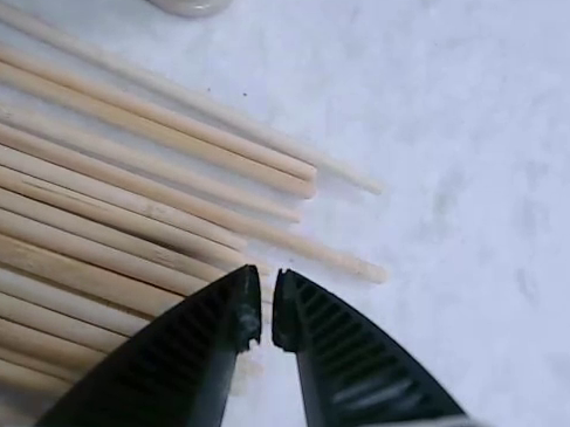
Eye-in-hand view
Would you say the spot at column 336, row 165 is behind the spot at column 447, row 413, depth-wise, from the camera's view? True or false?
true
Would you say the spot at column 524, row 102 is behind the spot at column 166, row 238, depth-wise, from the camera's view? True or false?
true
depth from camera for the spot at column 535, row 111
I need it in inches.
8.6 in
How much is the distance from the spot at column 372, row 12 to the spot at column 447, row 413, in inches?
6.5 in
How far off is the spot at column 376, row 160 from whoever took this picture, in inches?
7.6 in
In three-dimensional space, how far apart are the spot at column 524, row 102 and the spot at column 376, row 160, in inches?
3.0 in
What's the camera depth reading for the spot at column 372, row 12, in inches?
8.2 in
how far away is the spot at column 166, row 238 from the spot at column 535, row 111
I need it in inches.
6.2 in
